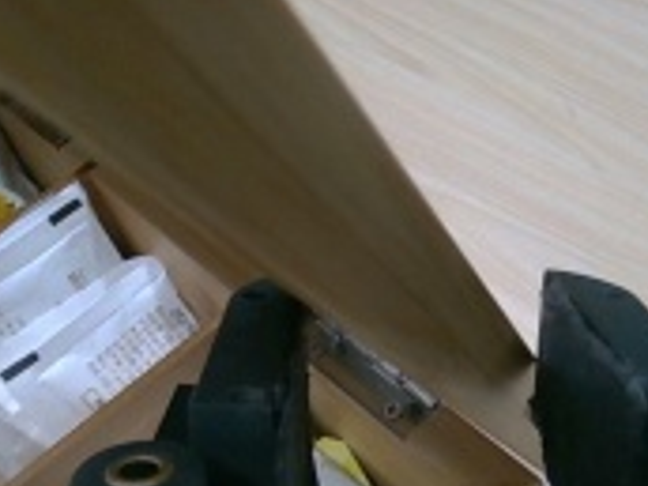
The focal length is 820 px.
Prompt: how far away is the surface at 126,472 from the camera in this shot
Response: Estimated at 2.7 inches.

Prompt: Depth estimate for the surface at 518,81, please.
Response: Looks like 13.8 inches.

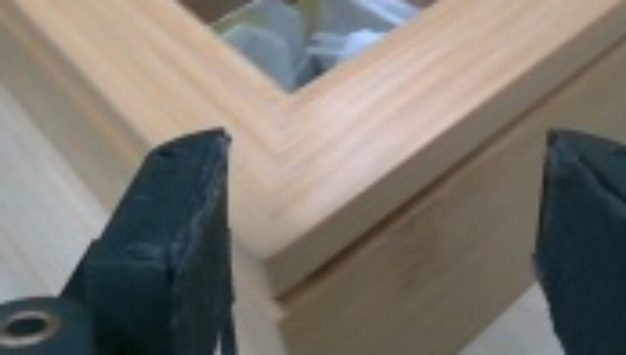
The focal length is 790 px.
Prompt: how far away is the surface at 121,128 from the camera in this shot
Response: Estimated at 5.6 inches.

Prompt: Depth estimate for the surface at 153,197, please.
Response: Looks like 3.1 inches.

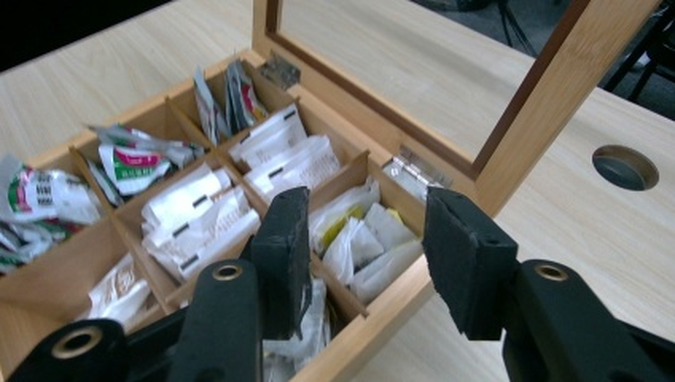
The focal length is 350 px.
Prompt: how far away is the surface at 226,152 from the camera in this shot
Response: Estimated at 8.9 inches.

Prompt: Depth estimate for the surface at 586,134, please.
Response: Looks like 12.4 inches.

